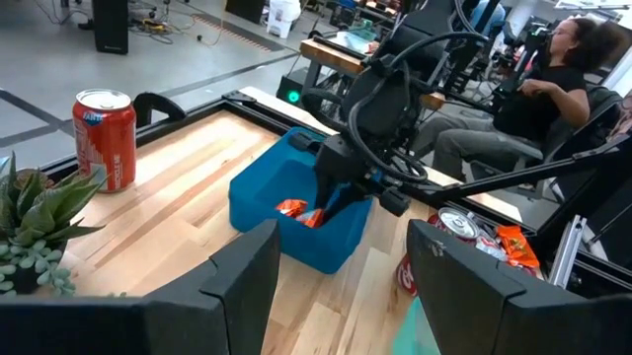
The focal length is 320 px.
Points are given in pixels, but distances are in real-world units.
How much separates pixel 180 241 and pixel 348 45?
1670 millimetres

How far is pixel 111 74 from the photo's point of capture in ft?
8.444

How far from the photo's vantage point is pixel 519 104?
171.8 centimetres

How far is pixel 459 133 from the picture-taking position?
1757 mm

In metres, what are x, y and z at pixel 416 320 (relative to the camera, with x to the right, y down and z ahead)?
(0.102, 0.147, 0.331)

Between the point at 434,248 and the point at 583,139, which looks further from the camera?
the point at 583,139

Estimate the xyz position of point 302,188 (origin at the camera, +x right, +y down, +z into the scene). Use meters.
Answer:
(-0.027, 0.015, 0.574)

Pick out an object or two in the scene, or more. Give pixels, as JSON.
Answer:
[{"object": "person", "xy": [553, 80]}]

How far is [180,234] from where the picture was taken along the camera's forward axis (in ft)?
1.341

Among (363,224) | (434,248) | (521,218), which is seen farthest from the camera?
(521,218)

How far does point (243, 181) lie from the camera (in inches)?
18.11

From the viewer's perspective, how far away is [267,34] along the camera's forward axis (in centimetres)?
521.5

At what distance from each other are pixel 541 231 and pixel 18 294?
0.763 metres

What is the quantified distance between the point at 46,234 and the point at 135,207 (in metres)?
0.147

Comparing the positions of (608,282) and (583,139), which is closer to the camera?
(608,282)

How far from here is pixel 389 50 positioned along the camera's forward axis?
37.5cm

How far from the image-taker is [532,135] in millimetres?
1797

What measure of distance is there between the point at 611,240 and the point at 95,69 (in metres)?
4.286
